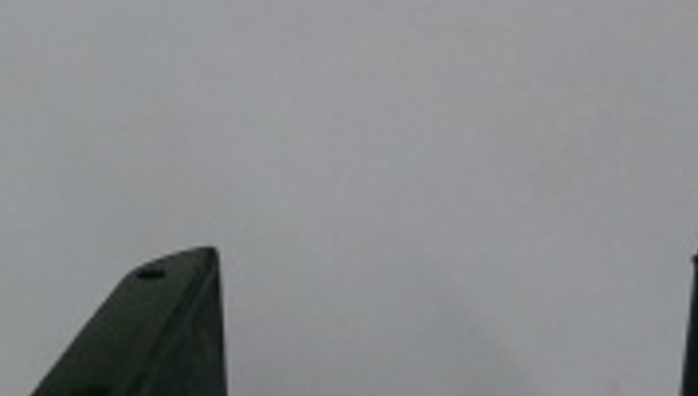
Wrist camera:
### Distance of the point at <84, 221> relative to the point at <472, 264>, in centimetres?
9.0 cm.

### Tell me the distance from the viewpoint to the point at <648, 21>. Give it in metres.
0.286 m.

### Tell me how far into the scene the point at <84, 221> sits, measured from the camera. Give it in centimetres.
18.4 cm.

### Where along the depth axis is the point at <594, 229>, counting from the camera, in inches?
8.9 in.

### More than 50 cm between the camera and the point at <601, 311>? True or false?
False.

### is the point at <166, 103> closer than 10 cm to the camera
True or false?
False.

